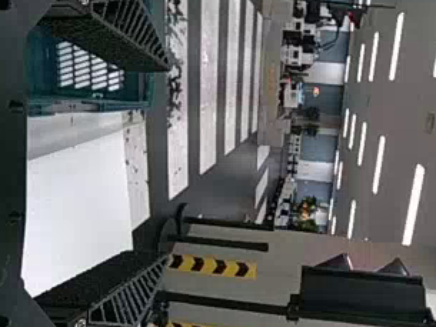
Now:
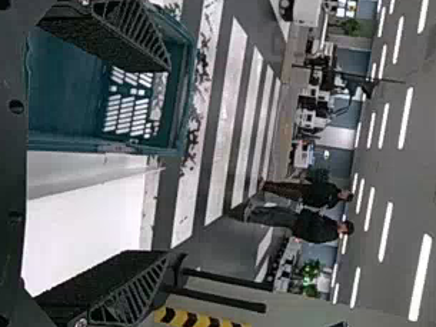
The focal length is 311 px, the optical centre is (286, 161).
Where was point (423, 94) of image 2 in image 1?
[414, 20]
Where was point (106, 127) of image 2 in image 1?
[62, 82]
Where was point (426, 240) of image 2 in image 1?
[419, 171]
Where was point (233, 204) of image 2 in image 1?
[226, 151]
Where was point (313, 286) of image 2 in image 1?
[312, 220]
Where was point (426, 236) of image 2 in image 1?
[419, 166]
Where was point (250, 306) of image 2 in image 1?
[253, 246]
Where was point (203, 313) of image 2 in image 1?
[209, 256]
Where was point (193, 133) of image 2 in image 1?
[175, 81]
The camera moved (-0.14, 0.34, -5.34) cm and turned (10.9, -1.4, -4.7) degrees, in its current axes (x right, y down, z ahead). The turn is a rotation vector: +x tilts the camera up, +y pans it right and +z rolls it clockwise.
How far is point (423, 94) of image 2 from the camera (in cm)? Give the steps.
In image 1: (414, 20)
Lens distortion: small
With the camera's turn undone = (414, 20) rotated by (-10.9, 1.4, 4.7) degrees = (423, 96)
Shift in y = 96 - 94 = 2 px, too small to triangulate
Depth by eye ~ 541.9 cm
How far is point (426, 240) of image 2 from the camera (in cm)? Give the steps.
In image 1: (419, 171)
Lens distortion: small
With the camera's turn undone = (419, 171) rotated by (-10.9, 1.4, 4.7) degrees = (428, 243)
Shift in y = 243 - 240 = 3 px, too small to triangulate
Depth by eye ~ 413.1 cm
